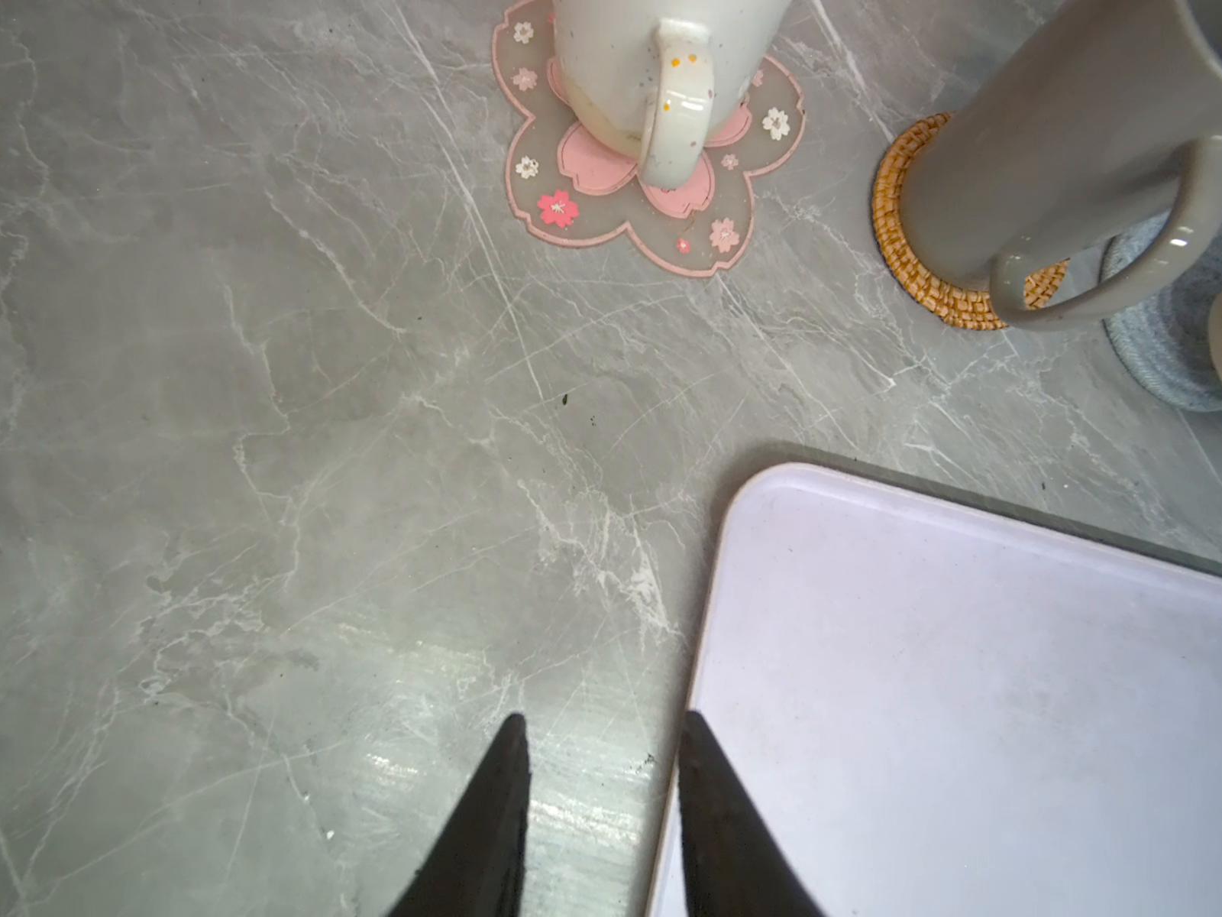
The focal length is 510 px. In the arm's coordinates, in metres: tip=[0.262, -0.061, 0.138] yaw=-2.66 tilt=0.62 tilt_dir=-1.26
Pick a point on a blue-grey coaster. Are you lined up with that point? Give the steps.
Blue-grey coaster: pixel (1159, 341)
Spot straight below the gripper: (562, 623)
Offset right in the picture ≈ 0.304 m
Offset up in the picture ≈ 0.123 m
Picture right, in the arm's axes = (cos(yaw), sin(yaw)) = (cos(-2.66), sin(-2.66)) = (-0.886, -0.463)
Picture up, in the arm's axes = (-sin(yaw), cos(yaw)) = (0.463, -0.886)
Move = offset right × picture right + offset up × picture up = 0.304 × (-0.886, -0.463) + 0.123 × (0.463, -0.886) = (-0.212, -0.250) m
Target = tip + move = (0.262, -0.061) + (-0.212, -0.250) = (0.050, -0.311) m
Length of the move = √((-0.212)² + (-0.250)²) = 0.328 m
Lined up (within 0.02 m)? 0.328 ≥ 0.02, so no
